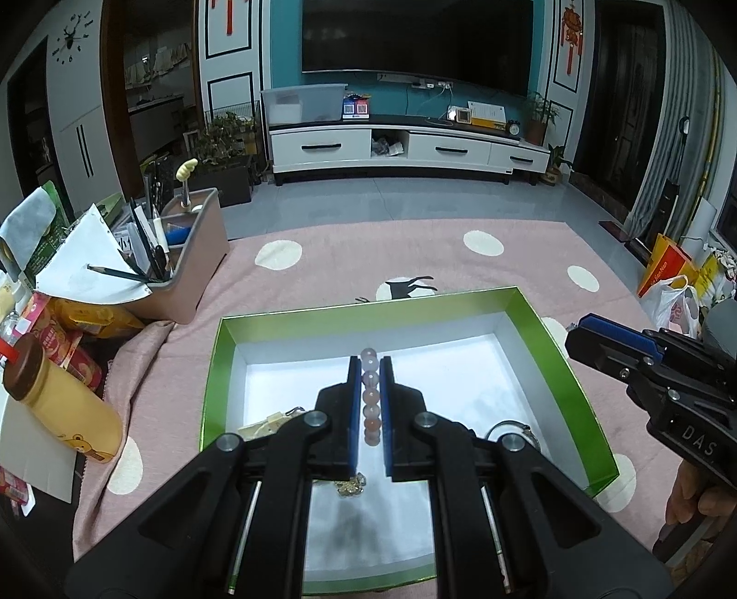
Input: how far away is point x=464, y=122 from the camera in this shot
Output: 1.700 m
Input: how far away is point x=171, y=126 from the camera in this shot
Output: 2.310 m
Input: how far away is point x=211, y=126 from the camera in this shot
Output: 1.339 m
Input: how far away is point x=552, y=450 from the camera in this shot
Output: 0.187 m
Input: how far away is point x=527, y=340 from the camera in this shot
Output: 0.237 m
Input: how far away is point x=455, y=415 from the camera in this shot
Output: 0.229 m
